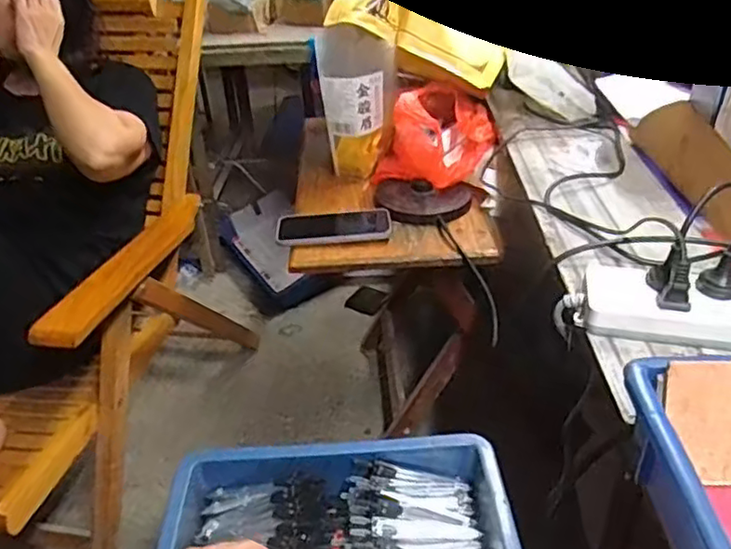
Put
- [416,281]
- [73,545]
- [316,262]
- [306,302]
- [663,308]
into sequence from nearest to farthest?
1. [663,308]
2. [316,262]
3. [73,545]
4. [416,281]
5. [306,302]

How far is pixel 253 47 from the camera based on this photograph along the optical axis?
135.0 centimetres

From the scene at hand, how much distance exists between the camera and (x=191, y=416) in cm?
134.6

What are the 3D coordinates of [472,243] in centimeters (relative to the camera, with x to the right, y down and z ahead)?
(14.9, -4.3, 89.0)

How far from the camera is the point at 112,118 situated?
93.1 centimetres

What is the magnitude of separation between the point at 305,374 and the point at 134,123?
0.698m

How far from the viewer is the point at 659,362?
0.423m

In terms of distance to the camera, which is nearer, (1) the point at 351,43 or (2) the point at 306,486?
(2) the point at 306,486

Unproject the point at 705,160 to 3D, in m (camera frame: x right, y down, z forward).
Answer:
(0.384, -0.129, 0.724)

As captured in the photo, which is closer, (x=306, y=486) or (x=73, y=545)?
(x=306, y=486)

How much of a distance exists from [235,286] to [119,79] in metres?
0.720

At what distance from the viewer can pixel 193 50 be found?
112.9cm

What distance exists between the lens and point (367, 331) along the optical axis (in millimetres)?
1509

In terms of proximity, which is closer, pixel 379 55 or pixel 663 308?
pixel 663 308

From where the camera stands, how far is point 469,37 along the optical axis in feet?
3.286

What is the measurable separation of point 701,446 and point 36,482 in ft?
2.635

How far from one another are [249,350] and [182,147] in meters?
0.551

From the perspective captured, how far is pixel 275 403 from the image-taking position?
4.562 feet

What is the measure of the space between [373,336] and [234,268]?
1.532 feet

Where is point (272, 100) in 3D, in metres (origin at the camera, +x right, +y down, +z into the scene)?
(-0.292, -0.551, 2.023)

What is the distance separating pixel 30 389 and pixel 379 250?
612 millimetres

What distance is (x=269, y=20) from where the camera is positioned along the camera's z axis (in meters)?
1.509

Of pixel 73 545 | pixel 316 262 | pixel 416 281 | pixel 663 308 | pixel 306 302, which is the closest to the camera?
pixel 663 308
